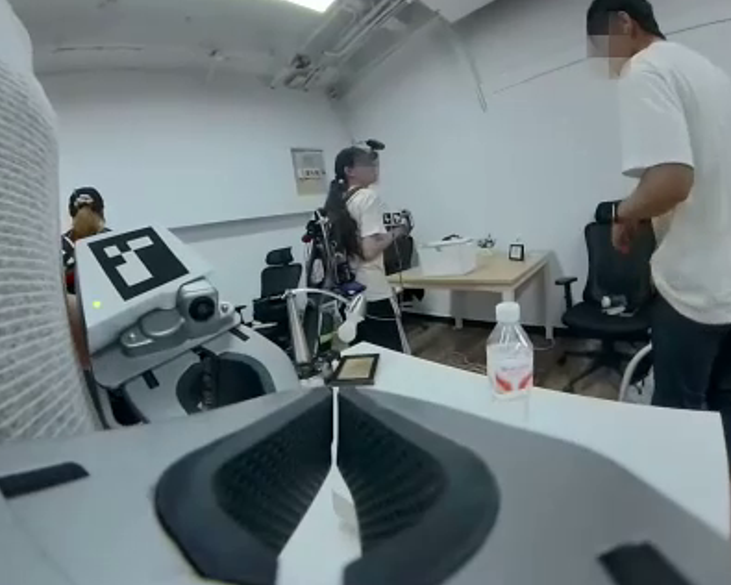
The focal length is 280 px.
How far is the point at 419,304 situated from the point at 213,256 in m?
2.290

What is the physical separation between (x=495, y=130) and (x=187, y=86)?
2.990 m

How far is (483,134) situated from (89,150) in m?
3.542

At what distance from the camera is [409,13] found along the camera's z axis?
2.062 m

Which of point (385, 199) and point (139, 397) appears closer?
point (139, 397)

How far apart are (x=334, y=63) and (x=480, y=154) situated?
1874mm

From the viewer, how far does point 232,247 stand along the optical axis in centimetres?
255.2

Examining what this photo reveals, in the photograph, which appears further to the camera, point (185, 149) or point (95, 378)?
point (185, 149)

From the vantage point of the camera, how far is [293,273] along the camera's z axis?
2654 mm

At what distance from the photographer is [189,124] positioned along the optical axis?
2.059m

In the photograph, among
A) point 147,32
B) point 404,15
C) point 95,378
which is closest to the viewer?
point 95,378

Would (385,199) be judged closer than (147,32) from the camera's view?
No

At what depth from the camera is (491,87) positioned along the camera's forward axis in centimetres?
203.0

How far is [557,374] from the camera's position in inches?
73.02

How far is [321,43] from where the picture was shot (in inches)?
86.28

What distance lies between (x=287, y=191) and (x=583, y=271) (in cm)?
293.2

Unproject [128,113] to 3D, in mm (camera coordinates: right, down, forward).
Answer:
(-2115, -1568, 1663)

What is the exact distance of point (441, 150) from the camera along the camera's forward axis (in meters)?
2.584

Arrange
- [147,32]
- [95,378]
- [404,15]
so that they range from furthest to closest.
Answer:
[404,15] > [147,32] > [95,378]

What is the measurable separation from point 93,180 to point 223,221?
1.251 m

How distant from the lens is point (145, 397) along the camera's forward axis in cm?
12.9

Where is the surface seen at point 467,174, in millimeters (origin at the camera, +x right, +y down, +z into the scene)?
(999, -1101, 2486)

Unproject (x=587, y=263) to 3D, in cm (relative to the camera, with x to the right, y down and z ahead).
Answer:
(178.2, -17.9, 196.0)
